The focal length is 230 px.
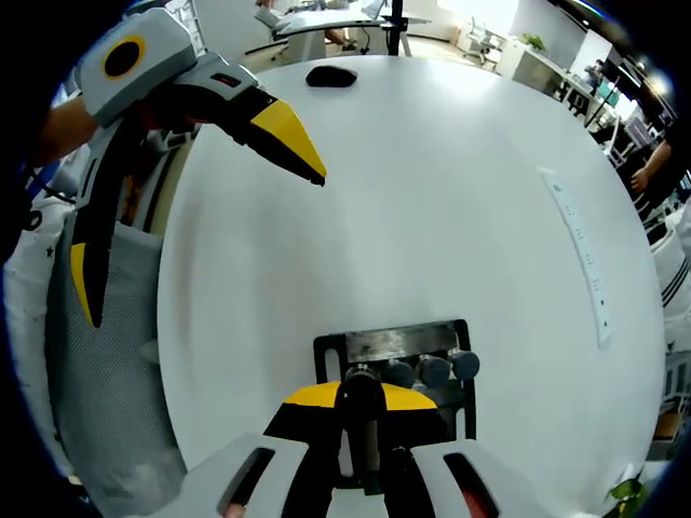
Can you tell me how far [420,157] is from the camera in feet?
0.832

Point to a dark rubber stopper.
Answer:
(362, 384)

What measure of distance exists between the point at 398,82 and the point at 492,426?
1.813 ft

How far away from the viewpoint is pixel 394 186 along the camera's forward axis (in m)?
0.239

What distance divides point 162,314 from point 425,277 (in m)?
0.297

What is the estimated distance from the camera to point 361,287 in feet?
0.675

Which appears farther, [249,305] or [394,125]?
[394,125]

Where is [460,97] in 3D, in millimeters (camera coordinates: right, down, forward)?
(206, -351, 311)

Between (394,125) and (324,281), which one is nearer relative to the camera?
(324,281)

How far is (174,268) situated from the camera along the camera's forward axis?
0.214m

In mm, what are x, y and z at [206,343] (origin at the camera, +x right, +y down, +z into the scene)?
(-150, 68, 190)

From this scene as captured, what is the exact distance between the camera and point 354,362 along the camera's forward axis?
145mm

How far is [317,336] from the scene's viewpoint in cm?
19.3

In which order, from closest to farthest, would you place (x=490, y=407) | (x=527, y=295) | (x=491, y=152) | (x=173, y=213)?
(x=490, y=407) < (x=527, y=295) < (x=173, y=213) < (x=491, y=152)

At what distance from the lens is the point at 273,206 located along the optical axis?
0.232m

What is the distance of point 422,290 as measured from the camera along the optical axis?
0.205 meters

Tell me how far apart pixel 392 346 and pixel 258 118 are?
155 millimetres

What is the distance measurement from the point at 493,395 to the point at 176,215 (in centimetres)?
43.5
